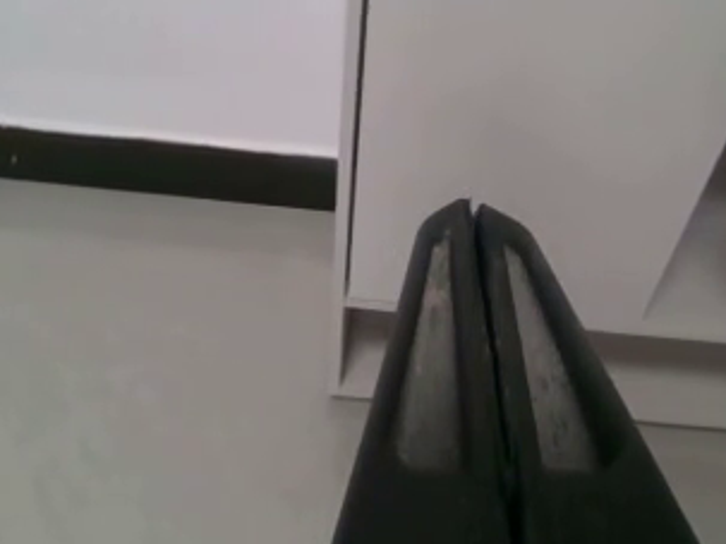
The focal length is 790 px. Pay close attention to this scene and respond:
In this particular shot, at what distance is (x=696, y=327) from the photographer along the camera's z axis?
1.675 feet

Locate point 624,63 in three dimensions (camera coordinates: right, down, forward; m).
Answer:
(0.127, -0.102, 0.371)

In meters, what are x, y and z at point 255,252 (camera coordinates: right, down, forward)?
(-0.092, -0.017, 0.671)

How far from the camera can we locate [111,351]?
0.597 metres

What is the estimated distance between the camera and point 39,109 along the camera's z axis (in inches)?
25.88

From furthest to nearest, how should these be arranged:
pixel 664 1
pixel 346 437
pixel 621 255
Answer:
1. pixel 346 437
2. pixel 621 255
3. pixel 664 1

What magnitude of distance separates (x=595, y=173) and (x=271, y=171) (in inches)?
13.14

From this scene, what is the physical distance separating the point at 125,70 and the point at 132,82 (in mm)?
11

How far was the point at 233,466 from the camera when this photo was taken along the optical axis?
0.541m

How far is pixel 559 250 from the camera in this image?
46.2cm

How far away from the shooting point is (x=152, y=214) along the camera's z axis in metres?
0.689

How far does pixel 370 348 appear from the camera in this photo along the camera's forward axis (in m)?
0.604

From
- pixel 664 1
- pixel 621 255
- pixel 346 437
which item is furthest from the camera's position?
pixel 346 437

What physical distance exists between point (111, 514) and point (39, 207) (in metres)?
0.299

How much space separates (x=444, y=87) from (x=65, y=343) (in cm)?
36.7

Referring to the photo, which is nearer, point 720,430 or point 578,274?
point 578,274

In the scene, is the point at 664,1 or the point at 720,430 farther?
the point at 720,430

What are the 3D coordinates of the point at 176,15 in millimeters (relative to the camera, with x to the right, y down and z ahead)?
(-142, -195, 595)

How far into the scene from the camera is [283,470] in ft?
1.777

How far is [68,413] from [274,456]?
0.148 metres

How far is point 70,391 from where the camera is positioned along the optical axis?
1.873 ft

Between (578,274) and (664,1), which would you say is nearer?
(664,1)
